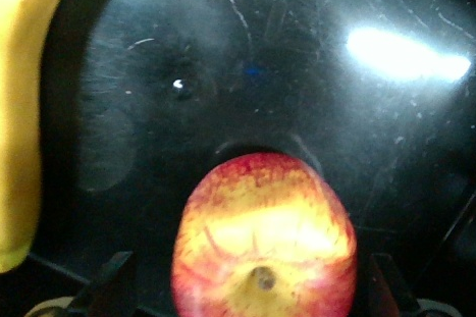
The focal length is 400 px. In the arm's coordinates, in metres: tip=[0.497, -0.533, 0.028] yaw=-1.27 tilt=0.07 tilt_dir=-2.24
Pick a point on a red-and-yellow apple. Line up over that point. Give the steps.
Red-and-yellow apple: pixel (262, 264)
Going straight down, the gripper lands at: (253, 279)
Offset right in the picture ≈ 0.005 m
Offset up in the picture ≈ 0.025 m
Picture right, in the arm's axes = (cos(yaw), sin(yaw)) = (cos(-1.27), sin(-1.27)) = (0.296, -0.955)
Picture up, in the arm's axes = (-sin(yaw), cos(yaw)) = (0.955, 0.296)
Move = offset right × picture right + offset up × picture up = 0.005 × (0.296, -0.955) + 0.025 × (0.955, 0.296) = (0.025, 0.003) m
New position = tip + move = (0.497, -0.533) + (0.025, 0.003) = (0.522, -0.530) m
Distance to move = √(0.025² + 0.003²) = 0.025 m
Lined up before the move (within 0.02 m)? 0.025 ≥ 0.02, so no
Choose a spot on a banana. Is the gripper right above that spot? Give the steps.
Banana: pixel (0, 85)
Going straight down, the gripper lands at: (253, 279)
Offset right in the picture ≈ -0.088 m
Offset up in the picture ≈ 0.083 m
Picture right, in the arm's axes = (cos(yaw), sin(yaw)) = (cos(-1.27), sin(-1.27)) = (0.296, -0.955)
Picture up, in the arm's axes = (-sin(yaw), cos(yaw)) = (0.955, 0.296)
Move = offset right × picture right + offset up × picture up = -0.088 × (0.296, -0.955) + 0.083 × (0.955, 0.296) = (0.053, 0.109) m
New position = tip + move = (0.497, -0.533) + (0.053, 0.109) = (0.550, -0.424) m
Distance to move = √(0.053² + 0.109²) = 0.121 m
Lined up (within 0.02 m)? 0.121 ≥ 0.02, so no
